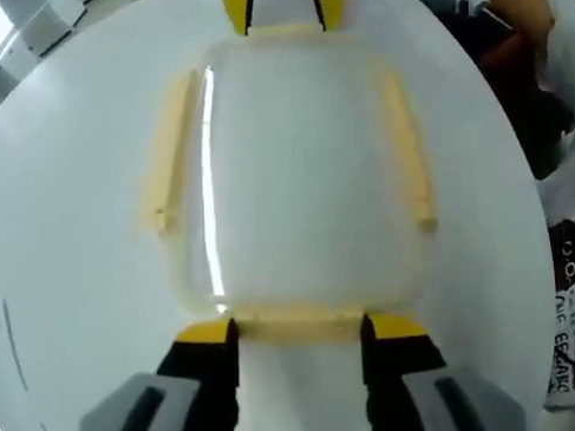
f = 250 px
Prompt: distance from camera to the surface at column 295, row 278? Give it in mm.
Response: 128

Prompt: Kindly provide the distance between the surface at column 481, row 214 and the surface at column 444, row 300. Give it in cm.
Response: 6.2

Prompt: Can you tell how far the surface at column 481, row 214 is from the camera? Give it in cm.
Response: 12.8

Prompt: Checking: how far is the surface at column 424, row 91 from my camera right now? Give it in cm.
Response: 15.1

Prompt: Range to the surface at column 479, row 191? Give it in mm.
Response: 131

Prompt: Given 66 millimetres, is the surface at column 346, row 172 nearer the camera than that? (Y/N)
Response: N

